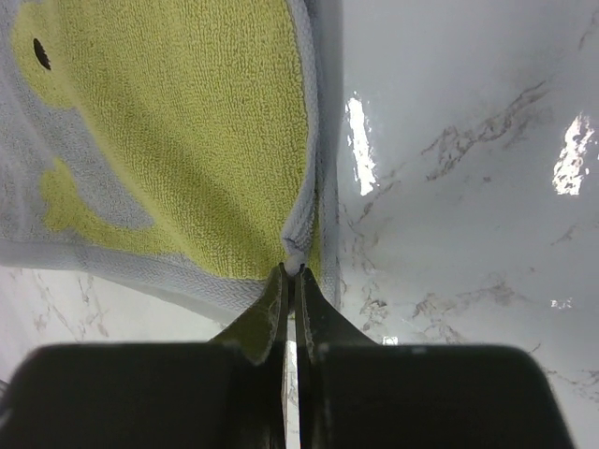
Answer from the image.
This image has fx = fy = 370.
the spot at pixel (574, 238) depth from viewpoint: 10.8cm
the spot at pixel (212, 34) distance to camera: 13.4cm
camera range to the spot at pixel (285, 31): 12.3cm
